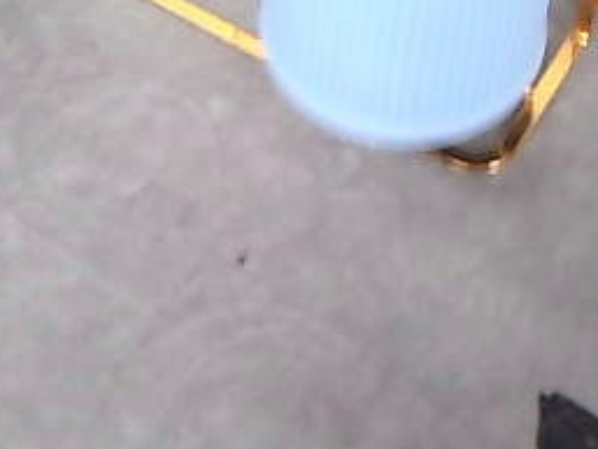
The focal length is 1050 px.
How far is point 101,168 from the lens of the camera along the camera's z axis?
0.343m

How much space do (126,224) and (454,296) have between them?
0.105 meters

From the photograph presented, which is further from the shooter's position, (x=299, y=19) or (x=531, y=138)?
(x=531, y=138)

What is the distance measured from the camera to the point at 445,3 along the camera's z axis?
0.829ft

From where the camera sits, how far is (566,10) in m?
0.355

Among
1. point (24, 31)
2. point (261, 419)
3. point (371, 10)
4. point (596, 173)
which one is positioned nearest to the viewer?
point (371, 10)

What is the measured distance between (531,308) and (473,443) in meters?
0.044

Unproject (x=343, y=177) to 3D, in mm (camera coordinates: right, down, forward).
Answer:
(14, -15, 337)

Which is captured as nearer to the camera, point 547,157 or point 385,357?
point 385,357

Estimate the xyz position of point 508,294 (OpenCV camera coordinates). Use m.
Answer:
(0.062, 0.021, 0.319)

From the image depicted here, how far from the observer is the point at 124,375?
0.315 meters

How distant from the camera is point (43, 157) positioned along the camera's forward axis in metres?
0.346

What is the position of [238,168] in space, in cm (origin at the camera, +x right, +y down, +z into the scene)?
(-2.0, -1.8, 34.1)

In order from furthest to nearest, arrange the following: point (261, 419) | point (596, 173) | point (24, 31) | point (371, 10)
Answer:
point (24, 31), point (596, 173), point (261, 419), point (371, 10)

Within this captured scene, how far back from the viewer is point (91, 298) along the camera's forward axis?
325 mm

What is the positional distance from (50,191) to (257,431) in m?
0.105

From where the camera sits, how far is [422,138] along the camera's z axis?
0.292 m

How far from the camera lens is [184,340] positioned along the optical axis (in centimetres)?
31.8

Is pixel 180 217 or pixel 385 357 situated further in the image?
pixel 180 217

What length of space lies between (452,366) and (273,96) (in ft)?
0.350

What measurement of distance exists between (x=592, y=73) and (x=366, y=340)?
0.116m

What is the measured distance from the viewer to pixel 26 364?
1.044 ft

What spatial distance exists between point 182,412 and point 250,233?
2.35 inches
